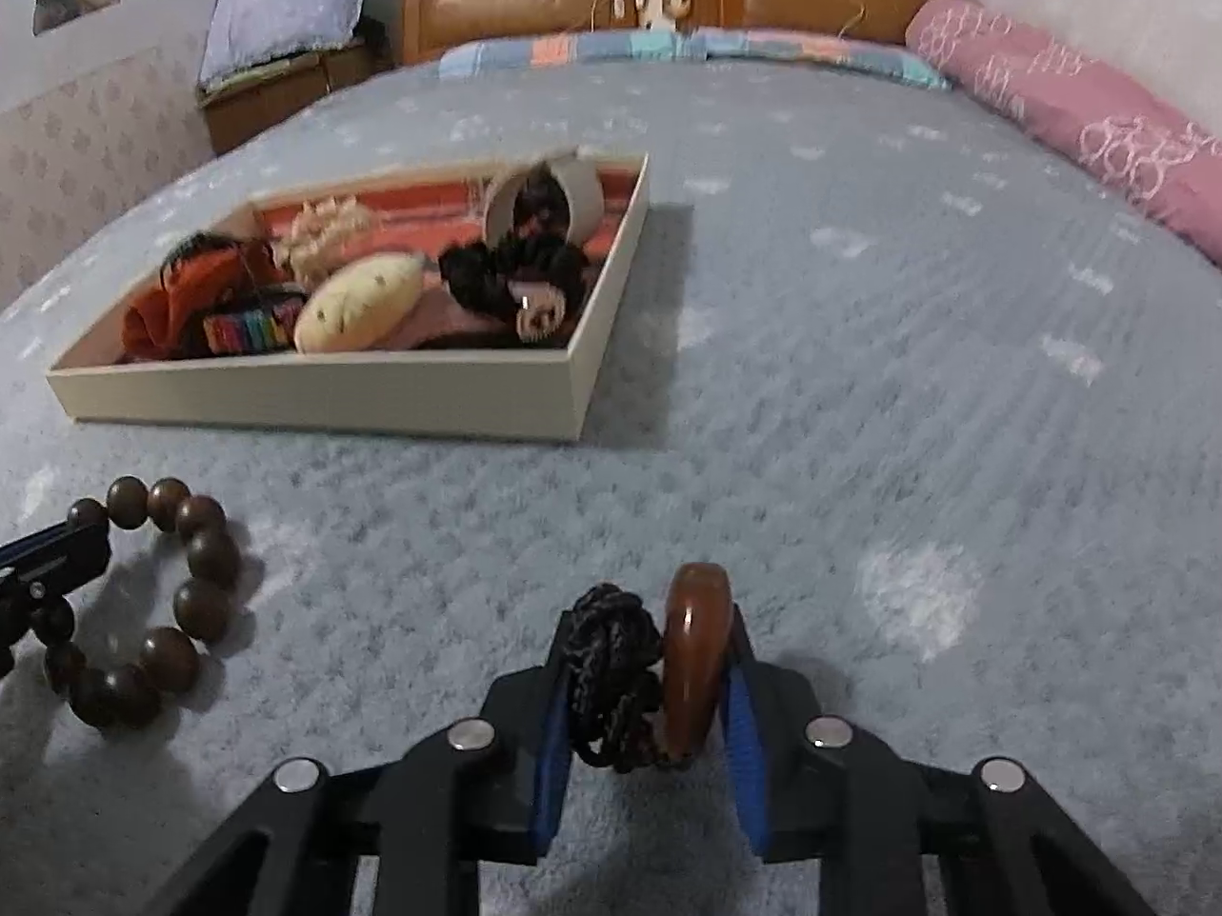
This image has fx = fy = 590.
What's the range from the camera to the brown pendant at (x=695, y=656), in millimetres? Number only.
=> 96
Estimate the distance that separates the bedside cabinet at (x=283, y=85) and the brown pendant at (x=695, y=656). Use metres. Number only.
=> 2.10
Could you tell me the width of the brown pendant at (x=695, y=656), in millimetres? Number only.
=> 11
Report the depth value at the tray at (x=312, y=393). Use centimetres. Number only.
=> 19
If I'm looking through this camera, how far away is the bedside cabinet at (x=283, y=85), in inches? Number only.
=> 51
